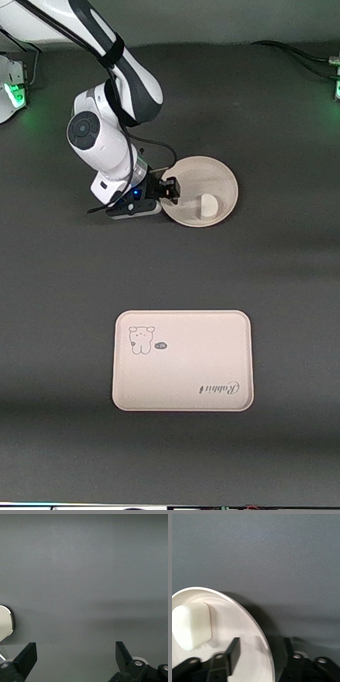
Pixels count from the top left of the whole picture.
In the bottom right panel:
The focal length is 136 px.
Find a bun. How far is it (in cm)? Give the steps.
Location: (190, 625)
Edge pixels: (188, 603), (193, 649)
Size in pixels = sqrt((193 - 188)^2 + (649 - 603)^2) = 46 px
True size ≈ 5.8 cm
Distance = focal length * true size / size in pixels = 136 * 5.8 / 46 = 17.1 cm
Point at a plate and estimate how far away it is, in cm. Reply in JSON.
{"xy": [249, 630], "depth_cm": 17.1}
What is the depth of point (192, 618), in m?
0.162
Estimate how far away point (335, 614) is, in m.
0.142
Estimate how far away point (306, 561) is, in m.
0.142
